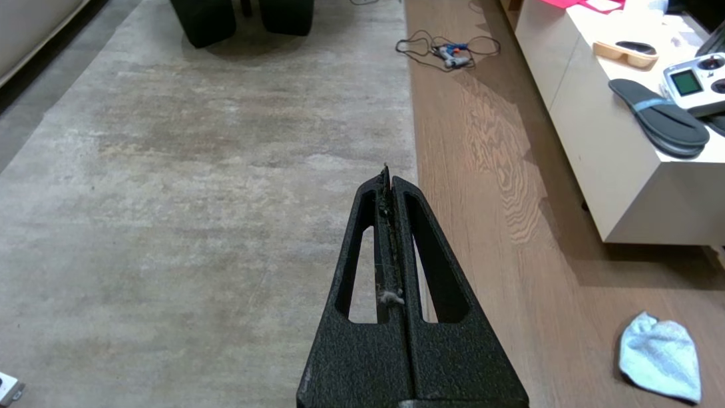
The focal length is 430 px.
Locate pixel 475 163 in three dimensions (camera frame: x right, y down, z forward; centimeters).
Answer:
(39.0, -13.9, 151.6)

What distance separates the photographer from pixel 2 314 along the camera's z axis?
108.9 centimetres

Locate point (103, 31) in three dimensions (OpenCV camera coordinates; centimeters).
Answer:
(-125.1, -83.1, 206.5)

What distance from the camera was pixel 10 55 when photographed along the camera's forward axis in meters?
1.614

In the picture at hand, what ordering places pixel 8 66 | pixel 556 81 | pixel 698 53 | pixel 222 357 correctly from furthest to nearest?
pixel 8 66
pixel 556 81
pixel 698 53
pixel 222 357

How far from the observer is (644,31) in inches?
47.79

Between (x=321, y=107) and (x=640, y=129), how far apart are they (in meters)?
1.077

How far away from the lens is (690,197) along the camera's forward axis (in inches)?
40.72

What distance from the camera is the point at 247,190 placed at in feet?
4.588

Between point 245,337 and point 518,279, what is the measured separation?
747mm

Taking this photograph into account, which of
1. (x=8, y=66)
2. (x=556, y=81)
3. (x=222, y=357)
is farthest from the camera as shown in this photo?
(x=8, y=66)

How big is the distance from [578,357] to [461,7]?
1.907m

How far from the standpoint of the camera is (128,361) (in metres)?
1.022

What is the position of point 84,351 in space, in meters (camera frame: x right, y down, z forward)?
(-0.682, 0.363, 1.033)

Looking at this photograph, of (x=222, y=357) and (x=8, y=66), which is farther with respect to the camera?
(x=8, y=66)

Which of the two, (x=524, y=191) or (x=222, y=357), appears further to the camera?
(x=524, y=191)

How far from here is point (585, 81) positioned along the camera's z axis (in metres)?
1.269

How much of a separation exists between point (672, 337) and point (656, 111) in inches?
21.36

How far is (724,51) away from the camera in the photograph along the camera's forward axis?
1.153 metres

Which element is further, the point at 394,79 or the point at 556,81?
the point at 394,79

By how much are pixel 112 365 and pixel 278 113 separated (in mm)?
1024

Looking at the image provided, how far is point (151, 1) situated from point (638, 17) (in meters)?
2.246

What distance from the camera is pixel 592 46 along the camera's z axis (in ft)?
4.014
